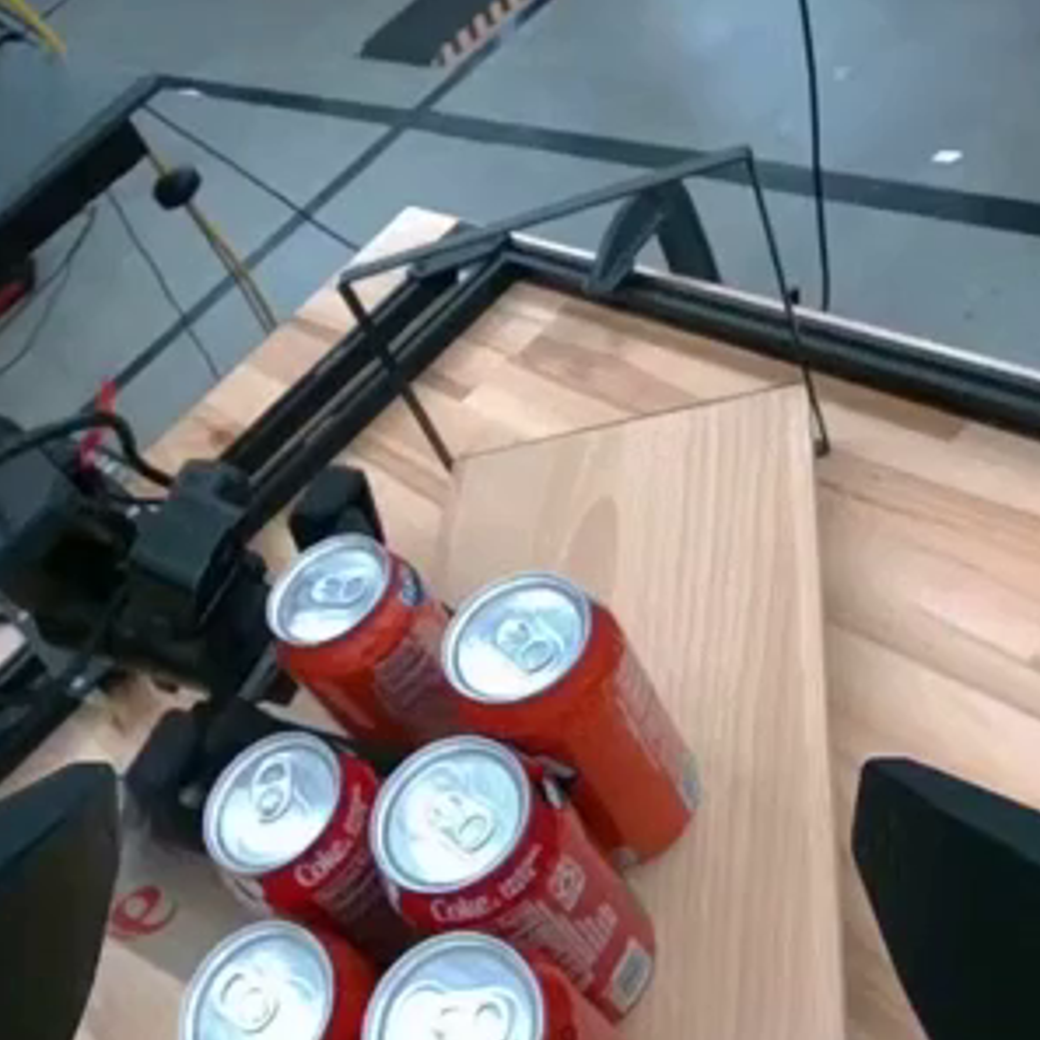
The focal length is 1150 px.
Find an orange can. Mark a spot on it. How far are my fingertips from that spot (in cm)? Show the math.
Where the fingertips would meet: pixel (507, 800), depth: about 10.9 cm
Orange can: pixel (358, 618), depth: about 41.3 cm
Ahead = object depth - fingertip depth = 41.3 - 10.9 = 30.4 cm
Right of the fingertips: about -2.4 cm
Down from the fingertips: about -1.4 cm
Total distance = sqrt(ahead^2 + right^2 + down^2) = sqrt(30.4^2 + (-2.4)^2 + (-1.4)^2) = 30.5 cm
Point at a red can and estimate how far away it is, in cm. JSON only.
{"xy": [537, 663], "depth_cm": 37.9}
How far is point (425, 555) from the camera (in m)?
0.69
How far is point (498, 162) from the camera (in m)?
2.63
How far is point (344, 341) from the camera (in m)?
0.85
